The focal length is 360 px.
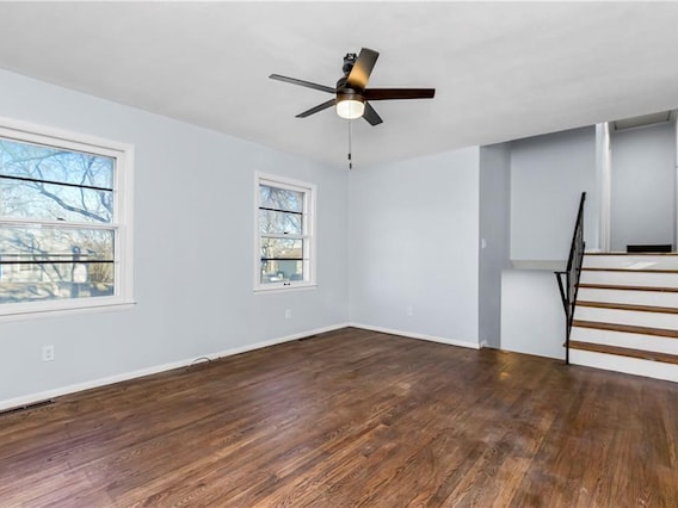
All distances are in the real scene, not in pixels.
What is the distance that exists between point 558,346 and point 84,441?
16.6 ft

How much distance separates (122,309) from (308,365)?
1.94m

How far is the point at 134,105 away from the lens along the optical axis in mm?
3479

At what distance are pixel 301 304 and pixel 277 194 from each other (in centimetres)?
162

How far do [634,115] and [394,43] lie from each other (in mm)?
2888

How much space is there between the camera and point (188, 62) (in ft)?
8.77

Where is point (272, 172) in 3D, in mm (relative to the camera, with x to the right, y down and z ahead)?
(-890, -1100, 4862)

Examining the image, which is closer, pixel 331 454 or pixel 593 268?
pixel 331 454

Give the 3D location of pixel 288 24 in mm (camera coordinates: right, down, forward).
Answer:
(-305, -1386, 2178)

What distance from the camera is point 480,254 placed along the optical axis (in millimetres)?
4757

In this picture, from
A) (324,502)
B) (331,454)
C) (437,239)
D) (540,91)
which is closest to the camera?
(324,502)

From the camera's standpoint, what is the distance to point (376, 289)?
5.73m

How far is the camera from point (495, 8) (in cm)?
202

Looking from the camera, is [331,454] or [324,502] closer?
[324,502]

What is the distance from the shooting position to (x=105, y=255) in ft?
11.4

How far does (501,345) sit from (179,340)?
421 centimetres

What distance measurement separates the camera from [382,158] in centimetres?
524

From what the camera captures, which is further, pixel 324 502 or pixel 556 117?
pixel 556 117

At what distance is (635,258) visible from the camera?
15.6 feet

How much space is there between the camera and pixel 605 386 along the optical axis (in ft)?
10.9

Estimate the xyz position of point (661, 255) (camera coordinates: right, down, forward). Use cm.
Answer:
(410, 2, 455)

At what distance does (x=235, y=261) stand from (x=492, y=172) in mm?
3760

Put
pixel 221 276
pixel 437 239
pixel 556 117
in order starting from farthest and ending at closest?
pixel 437 239 → pixel 221 276 → pixel 556 117
